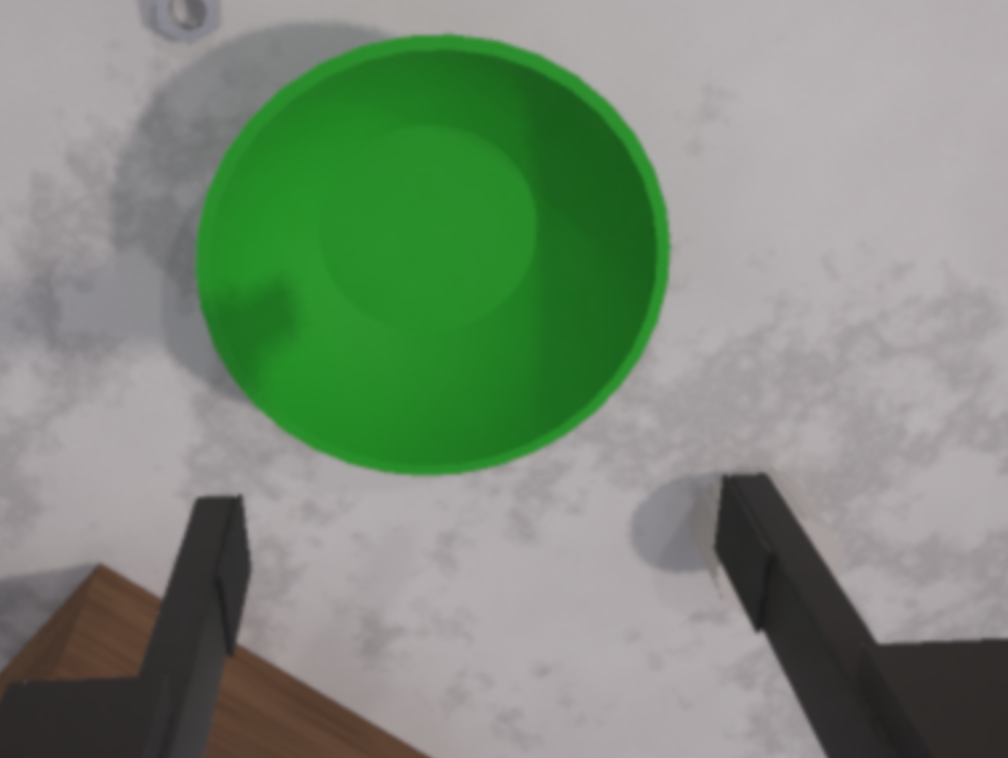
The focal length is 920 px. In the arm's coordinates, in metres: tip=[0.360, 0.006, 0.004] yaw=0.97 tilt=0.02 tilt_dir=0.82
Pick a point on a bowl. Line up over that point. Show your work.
Bowl: pixel (433, 254)
Where the gripper would land: (436, 265)
Offset right in the image: about -0.001 m
Offset up in the image: about 0.003 m
Image right, in the arm's axes = (cos(yaw), sin(yaw)) = (cos(0.97), sin(0.97)) = (0.565, 0.825)
Image up, in the arm's axes = (-sin(yaw), cos(yaw)) = (-0.825, 0.565)
Move = offset right * image right + offset up * image up = -0.001 * (0.565, 0.825) + 0.003 * (-0.825, 0.565) = (-0.003, 0.001) m
New position = tip + move = (0.360, 0.006) + (-0.003, 0.001) = (0.357, 0.007) m
Distance to move = sqrt((-0.003)^2 + 0.001^2) = 0.003 m
Lined up before the move (within 0.02 m)? 0.003 < 0.02, so yes
